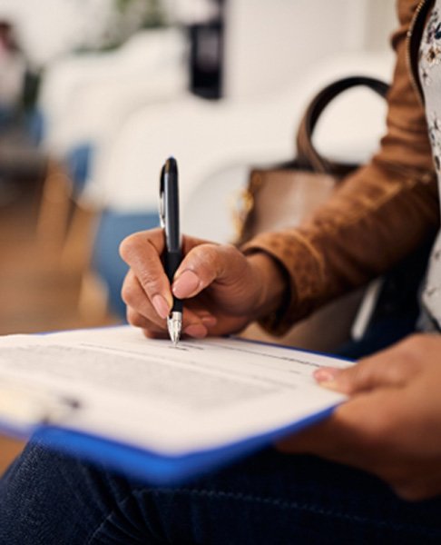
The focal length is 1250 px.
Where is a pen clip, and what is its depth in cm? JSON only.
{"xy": [161, 198], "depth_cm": 94.4}
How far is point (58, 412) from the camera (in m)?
0.68
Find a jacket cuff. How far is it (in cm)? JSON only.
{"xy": [294, 273], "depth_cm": 100.9}
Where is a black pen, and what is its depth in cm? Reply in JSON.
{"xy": [171, 239], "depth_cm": 91.2}
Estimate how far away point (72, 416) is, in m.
0.68
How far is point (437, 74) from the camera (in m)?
0.92
